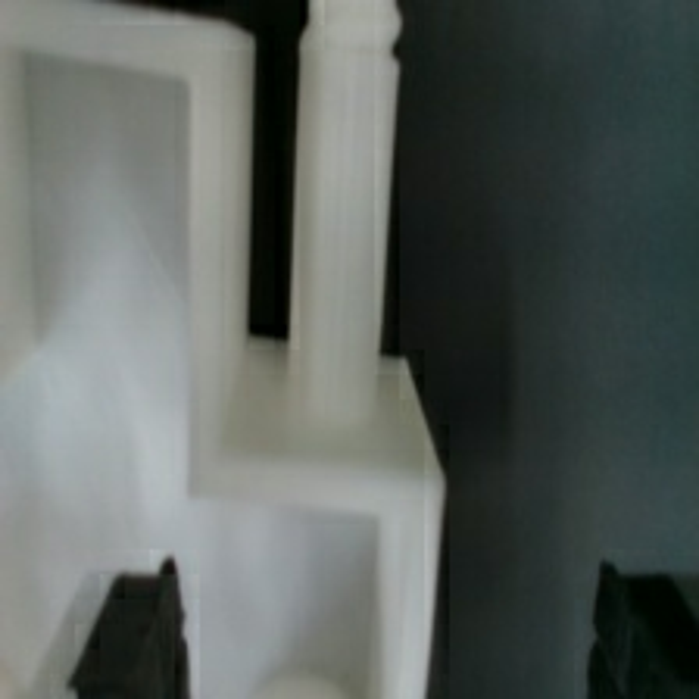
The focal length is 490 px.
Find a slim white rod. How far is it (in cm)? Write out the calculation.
Location: (347, 98)
Endpoints: (297, 208), (387, 213)
Size in the image = sqrt((387 - 297)^2 + (213 - 208)^2) = 90 px
Real size ≈ 1.3 cm
Distance = focal length * real size / size in the image = 490 * 1.3 / 90 = 7.1 cm
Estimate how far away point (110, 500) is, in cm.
9.3
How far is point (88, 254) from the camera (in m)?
0.086
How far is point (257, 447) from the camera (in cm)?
6.8
